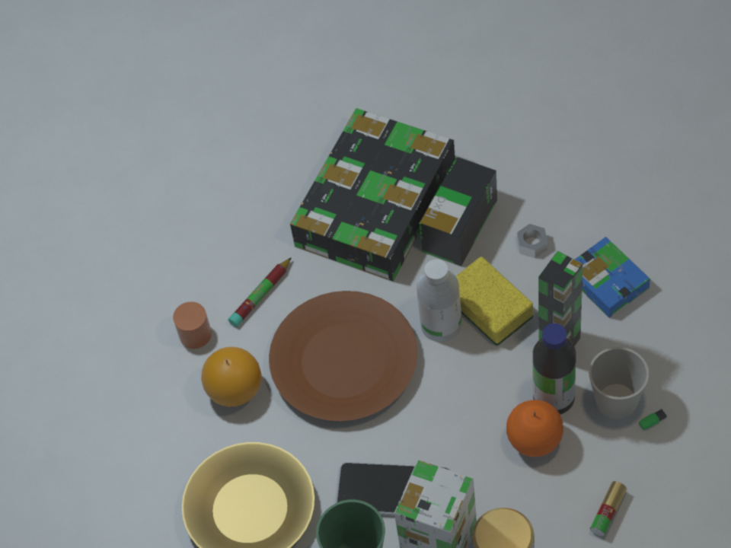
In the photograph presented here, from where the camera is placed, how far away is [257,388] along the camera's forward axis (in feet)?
7.96

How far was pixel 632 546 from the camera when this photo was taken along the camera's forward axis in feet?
7.55

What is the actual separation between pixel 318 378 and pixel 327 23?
0.61m

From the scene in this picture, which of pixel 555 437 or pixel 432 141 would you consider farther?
pixel 432 141

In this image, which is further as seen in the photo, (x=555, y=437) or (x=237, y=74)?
(x=237, y=74)

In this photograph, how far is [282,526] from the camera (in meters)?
2.35

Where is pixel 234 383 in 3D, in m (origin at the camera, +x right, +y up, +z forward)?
(-0.170, -0.142, 2.398)

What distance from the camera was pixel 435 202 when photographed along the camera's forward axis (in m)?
2.51

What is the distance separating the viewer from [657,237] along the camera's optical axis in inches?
99.96

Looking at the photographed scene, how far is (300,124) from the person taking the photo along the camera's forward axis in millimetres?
2692

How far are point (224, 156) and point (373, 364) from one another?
416mm

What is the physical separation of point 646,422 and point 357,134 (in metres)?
0.58

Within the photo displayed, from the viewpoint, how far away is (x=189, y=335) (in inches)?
97.43

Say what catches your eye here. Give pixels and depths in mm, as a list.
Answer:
- sponge (492,301): 2464 mm
- plug (652,419): 2382 mm

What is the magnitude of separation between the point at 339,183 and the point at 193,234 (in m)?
0.22

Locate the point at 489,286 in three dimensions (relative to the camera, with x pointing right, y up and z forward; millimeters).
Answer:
(166, -17, 2477)

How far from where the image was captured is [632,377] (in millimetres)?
2395

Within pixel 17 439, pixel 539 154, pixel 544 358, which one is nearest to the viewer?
pixel 544 358
